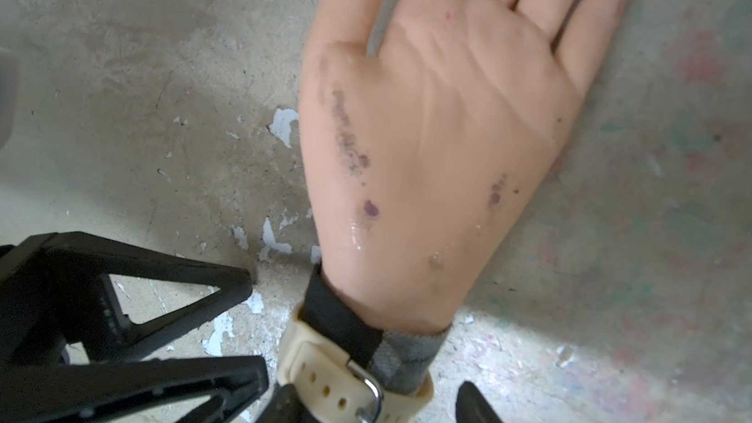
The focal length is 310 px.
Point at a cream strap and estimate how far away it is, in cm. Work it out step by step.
Pixel: (339, 392)
Edges: (279, 348), (413, 422)
Size in pixels = √((413 − 279)² + (422 − 348)²) = 153 px
Actual size ≈ 5.3 cm
Distance = focal length × actual size / size in pixels = 310 × 5.3 / 153 = 10.7 cm
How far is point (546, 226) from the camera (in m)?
0.120
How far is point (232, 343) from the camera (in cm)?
18.5
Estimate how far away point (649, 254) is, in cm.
11.0
